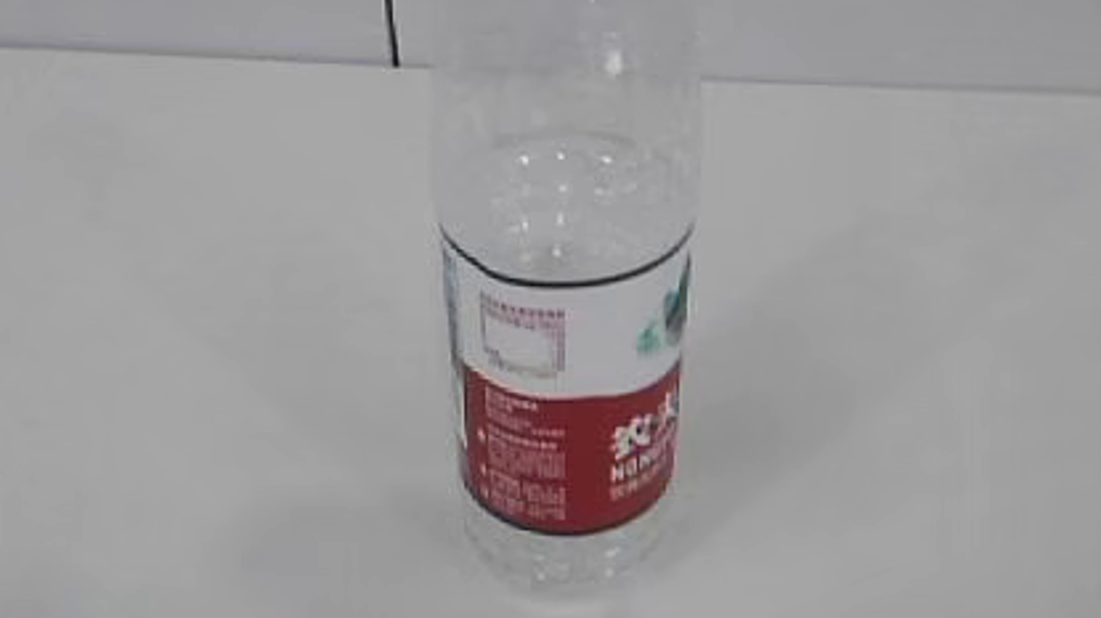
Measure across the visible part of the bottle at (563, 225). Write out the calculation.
Physical size ~ 5.7 cm
Edges: (441, 225), (691, 225)
Apparent size = 691 - 441 = 250 px
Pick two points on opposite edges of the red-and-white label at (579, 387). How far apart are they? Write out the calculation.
Physical size ~ 5.8 cm
Edges: (454, 387), (677, 387)
Apparent size = 677 - 454 = 223 px
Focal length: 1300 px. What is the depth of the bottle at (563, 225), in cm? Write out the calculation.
Depth = focal length * physical size / apparent size = 1300 * 5.7 / 250 = 29.6 cm
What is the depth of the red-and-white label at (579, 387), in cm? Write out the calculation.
Depth = focal length * physical size / apparent size = 1300 * 5.8 / 223 = 33.8 cm
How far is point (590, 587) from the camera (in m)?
0.385
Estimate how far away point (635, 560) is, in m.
0.385
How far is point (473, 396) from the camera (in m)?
0.334
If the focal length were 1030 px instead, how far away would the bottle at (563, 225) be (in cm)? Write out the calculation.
Depth = focal length * physical size / apparent size = 1030 * 5.7 / 250 = 23.5 cm
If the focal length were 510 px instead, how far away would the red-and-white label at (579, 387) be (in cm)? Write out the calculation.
Depth = focal length * physical size / apparent size = 510 * 5.8 / 223 = 13.3 cm
